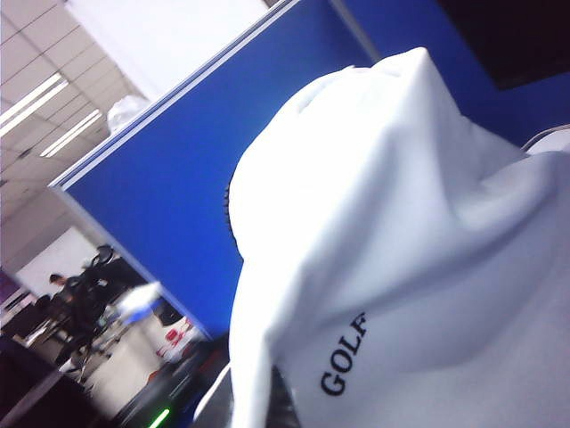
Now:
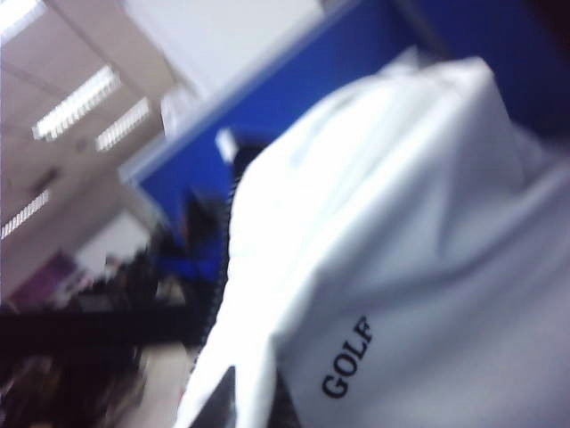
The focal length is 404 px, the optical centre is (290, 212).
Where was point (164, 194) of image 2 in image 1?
[96, 200]
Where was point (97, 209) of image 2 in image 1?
[41, 223]
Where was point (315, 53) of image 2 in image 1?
[257, 57]
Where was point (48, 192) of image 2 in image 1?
out of view
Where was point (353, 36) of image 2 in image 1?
[295, 42]
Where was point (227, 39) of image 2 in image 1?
[177, 47]
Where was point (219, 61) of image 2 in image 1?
[169, 69]
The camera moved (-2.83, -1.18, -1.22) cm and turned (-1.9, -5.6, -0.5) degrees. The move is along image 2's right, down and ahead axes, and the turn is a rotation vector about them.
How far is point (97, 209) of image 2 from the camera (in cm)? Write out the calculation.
Same point in image 1: (41, 223)
Lens distortion: small
With the camera's turn undone = (41, 223) rotated by (1.9, 5.6, 0.5) degrees = (93, 207)
Parallax in x = 93 − 97 = -4 px, too small to triangulate
Estimated depth ≈ 401.8 cm
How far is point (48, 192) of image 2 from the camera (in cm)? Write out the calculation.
Same point in image 1: out of view, so can't triangulate
Estimated depth ≈ 397.7 cm
